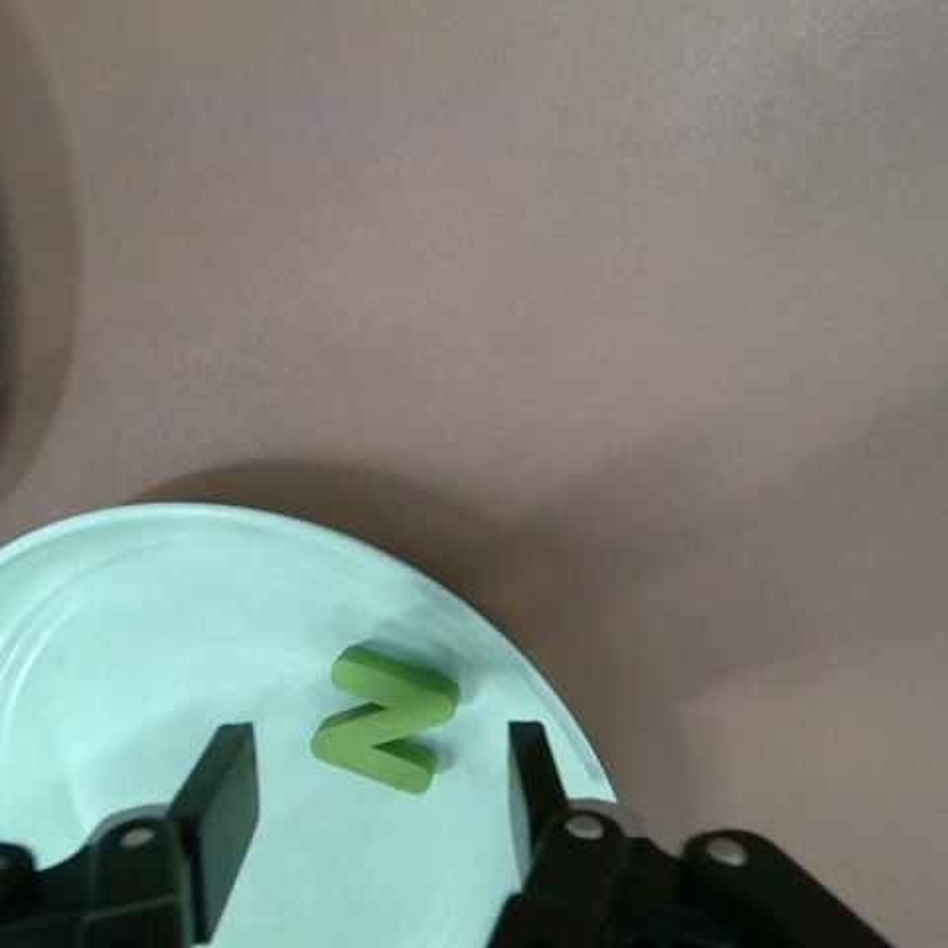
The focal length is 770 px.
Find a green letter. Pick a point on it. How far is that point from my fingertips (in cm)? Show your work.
Where the fingertips would meet: at (380, 755), depth ≈ 16.4 cm
Green letter: at (384, 717), depth ≈ 19.0 cm
Ahead = object depth − fingertip depth = 19.0 − 16.4 = 2.6 cm
Right of the fingertips ≈ -0.1 cm
Down from the fingertips ≈ 0.0 cm
Distance = √(ahead² + right² + down²) = √(2.6² + (-0.1)² + 0.0²) = 2.6 cm
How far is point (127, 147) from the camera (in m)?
0.180
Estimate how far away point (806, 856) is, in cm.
18.8
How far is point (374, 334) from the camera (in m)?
0.179
